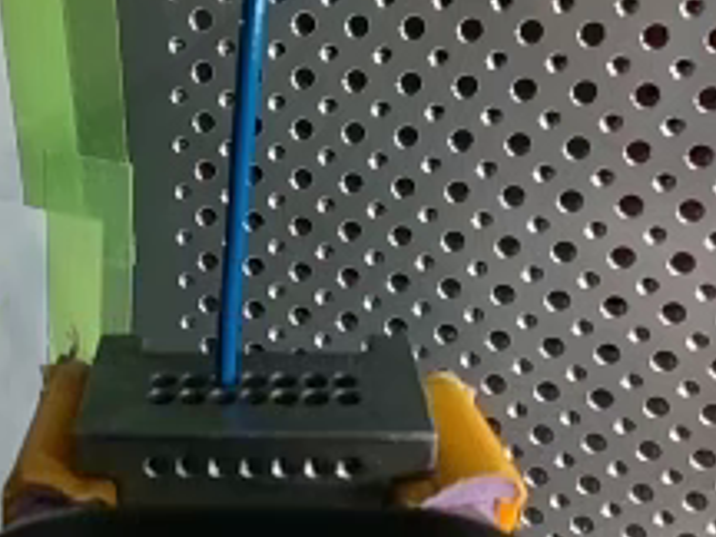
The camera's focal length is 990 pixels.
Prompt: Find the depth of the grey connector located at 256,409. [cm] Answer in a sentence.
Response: The grey connector located at 256,409 has a depth from the camera of 12 cm.

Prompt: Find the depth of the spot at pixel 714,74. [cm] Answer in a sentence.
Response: The spot at pixel 714,74 has a depth from the camera of 35 cm.

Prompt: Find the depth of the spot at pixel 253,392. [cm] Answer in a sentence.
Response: The spot at pixel 253,392 has a depth from the camera of 12 cm.

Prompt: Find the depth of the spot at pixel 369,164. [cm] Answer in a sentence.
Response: The spot at pixel 369,164 has a depth from the camera of 38 cm.

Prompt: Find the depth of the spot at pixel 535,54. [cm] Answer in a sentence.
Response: The spot at pixel 535,54 has a depth from the camera of 36 cm.

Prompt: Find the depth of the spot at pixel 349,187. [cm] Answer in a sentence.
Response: The spot at pixel 349,187 has a depth from the camera of 39 cm.

